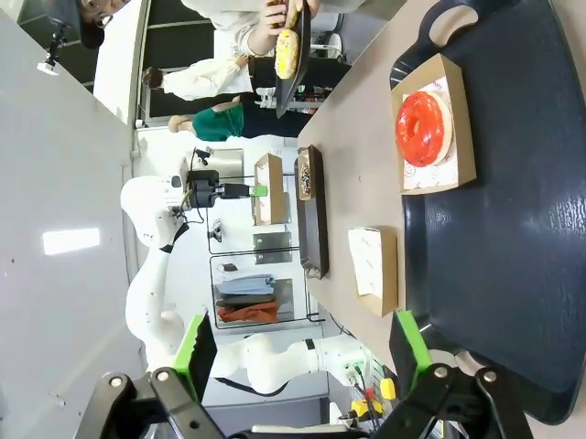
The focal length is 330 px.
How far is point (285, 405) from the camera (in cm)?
405.8
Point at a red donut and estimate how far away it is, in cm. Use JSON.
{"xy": [424, 119], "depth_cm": 33.8}
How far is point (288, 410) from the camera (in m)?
4.06
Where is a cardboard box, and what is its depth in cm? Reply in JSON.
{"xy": [364, 238], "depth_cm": 59.7}
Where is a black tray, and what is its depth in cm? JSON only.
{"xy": [495, 246], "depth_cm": 28.8}
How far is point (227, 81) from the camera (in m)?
2.14
